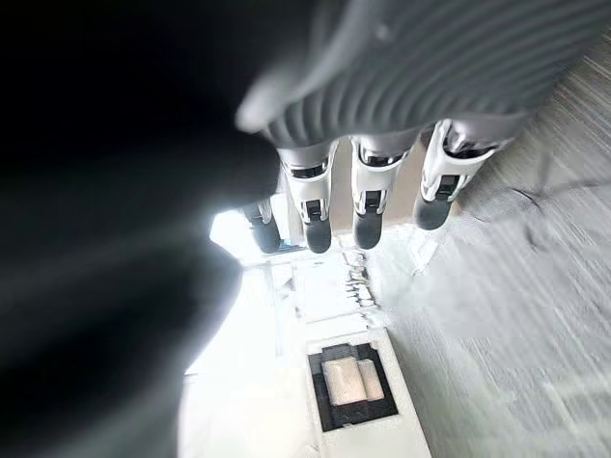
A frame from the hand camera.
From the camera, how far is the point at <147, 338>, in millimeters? 52
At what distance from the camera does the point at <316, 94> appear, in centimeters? 6.8
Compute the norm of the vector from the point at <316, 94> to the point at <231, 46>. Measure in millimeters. 22
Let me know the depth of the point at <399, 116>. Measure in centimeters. 7.5
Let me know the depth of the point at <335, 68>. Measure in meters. 0.064
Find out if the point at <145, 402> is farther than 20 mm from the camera Yes
